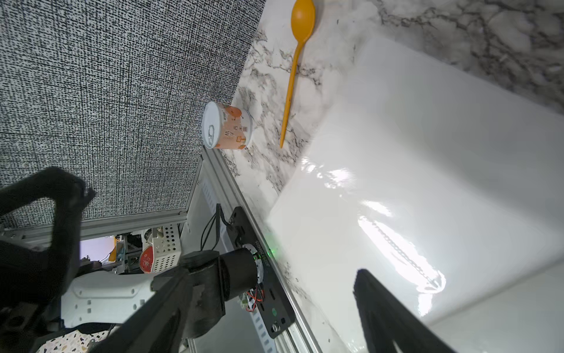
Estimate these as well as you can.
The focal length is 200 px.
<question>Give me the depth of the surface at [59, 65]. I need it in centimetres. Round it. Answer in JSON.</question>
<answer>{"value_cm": 31}</answer>
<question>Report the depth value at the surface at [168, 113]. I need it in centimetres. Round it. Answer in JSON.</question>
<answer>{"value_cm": 43}</answer>
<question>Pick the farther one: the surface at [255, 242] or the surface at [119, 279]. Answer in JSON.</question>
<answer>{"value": "surface at [255, 242]"}</answer>
